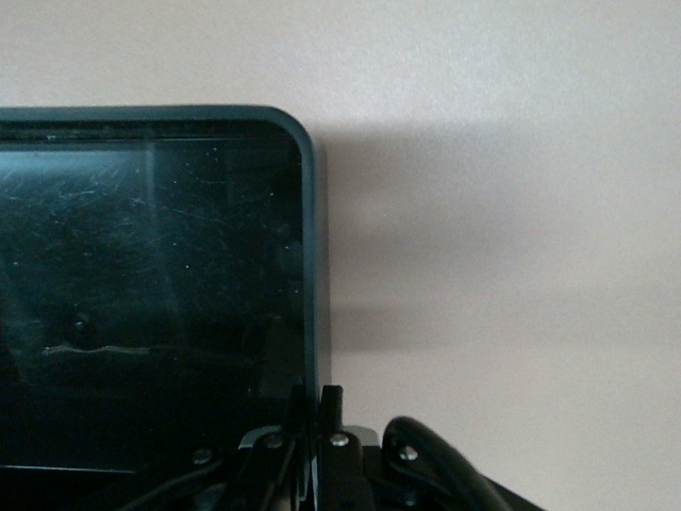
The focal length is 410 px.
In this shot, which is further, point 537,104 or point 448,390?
point 448,390

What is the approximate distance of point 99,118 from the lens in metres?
0.125

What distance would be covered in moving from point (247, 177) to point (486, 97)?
12.4 centimetres

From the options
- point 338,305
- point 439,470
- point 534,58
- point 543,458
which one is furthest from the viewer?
point 543,458

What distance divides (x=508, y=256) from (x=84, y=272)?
0.233 meters

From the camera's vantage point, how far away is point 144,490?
9.6cm

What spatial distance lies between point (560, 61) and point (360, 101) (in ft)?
0.314

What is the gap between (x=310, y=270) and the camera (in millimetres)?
129

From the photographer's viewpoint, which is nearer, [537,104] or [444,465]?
[444,465]

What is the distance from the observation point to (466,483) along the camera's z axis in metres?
0.095

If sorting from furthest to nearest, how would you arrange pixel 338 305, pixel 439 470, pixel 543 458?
1. pixel 543 458
2. pixel 338 305
3. pixel 439 470

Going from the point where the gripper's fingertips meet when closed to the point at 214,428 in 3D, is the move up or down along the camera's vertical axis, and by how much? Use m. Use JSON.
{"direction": "down", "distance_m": 0.044}

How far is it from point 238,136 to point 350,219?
70 millimetres

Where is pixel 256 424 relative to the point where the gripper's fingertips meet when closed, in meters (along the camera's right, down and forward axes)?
(-0.041, 0.041, 0.084)

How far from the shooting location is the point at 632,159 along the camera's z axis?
0.664 ft

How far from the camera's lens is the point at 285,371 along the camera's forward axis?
0.236 m

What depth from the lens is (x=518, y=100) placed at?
19.8cm

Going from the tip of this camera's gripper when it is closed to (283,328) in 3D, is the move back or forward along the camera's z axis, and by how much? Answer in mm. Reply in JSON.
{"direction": "forward", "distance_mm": 65}

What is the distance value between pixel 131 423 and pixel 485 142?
0.852 feet

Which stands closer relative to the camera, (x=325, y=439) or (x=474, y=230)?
(x=325, y=439)

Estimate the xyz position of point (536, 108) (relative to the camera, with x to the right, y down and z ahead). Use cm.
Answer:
(9.4, -7.2, 19.9)

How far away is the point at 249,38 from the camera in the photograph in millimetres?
198

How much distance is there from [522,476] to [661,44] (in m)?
0.252

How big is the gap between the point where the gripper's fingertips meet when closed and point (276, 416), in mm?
89

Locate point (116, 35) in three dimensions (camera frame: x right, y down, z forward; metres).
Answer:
(-0.112, -0.109, 0.201)

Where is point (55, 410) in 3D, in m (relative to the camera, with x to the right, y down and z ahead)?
(-0.176, 0.094, 0.250)

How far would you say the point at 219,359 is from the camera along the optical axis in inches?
9.29
